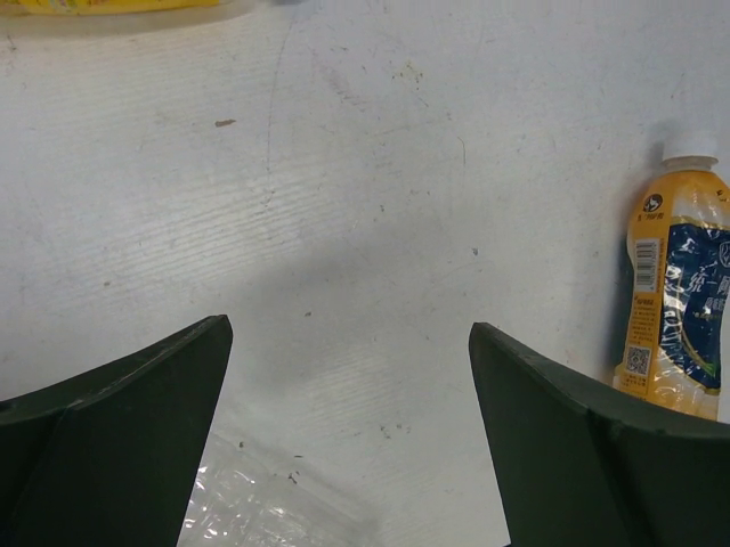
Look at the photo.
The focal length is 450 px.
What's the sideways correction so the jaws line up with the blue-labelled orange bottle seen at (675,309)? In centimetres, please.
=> right by 20.2
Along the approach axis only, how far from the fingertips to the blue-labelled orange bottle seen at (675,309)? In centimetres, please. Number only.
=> 8.5
